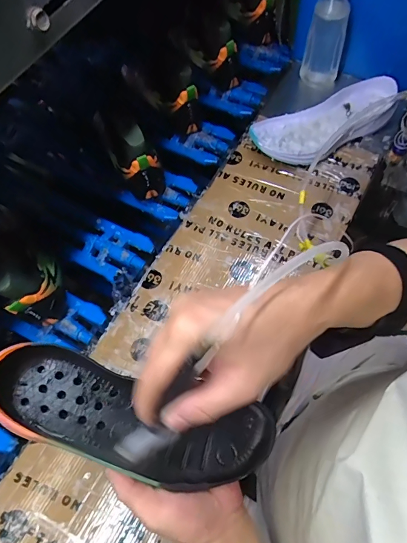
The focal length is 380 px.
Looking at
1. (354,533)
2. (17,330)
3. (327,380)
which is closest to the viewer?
(354,533)

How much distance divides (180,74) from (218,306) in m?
0.55

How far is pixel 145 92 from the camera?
766mm

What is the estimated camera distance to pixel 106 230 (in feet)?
2.22

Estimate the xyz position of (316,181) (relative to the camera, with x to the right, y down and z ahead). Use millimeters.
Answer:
(193, -154, 638)

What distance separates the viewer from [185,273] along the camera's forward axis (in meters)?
0.57

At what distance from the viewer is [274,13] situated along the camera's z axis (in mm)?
839

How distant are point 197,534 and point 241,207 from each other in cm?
45.3

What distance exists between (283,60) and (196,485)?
885 millimetres

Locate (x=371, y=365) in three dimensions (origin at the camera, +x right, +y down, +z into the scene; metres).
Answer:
(0.240, 0.135, 0.521)

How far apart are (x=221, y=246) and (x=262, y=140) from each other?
199mm

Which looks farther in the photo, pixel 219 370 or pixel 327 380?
pixel 327 380

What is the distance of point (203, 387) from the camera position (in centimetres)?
24.2

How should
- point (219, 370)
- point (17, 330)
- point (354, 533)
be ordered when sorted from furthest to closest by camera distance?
1. point (17, 330)
2. point (354, 533)
3. point (219, 370)

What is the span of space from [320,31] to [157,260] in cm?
49.2

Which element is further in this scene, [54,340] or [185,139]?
[185,139]

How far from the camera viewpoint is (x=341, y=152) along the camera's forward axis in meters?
0.66

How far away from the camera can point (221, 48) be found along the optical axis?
74.6cm

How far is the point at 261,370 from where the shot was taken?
0.24 m

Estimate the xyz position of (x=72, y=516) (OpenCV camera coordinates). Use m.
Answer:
(-0.153, 0.288, 0.443)

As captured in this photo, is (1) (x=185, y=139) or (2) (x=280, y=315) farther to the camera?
(1) (x=185, y=139)

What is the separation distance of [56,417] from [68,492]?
185 millimetres

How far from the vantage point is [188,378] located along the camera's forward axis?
0.788 ft
